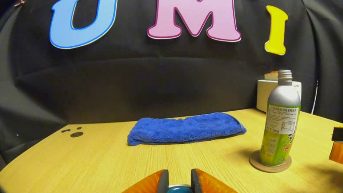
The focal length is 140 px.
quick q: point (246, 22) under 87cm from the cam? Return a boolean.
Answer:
True
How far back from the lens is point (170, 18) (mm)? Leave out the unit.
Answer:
433
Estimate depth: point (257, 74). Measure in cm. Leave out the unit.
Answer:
56.4
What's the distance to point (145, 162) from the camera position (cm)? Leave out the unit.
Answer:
27.8
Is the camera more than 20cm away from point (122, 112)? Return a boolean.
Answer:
True
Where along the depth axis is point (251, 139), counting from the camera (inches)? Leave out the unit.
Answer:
13.0
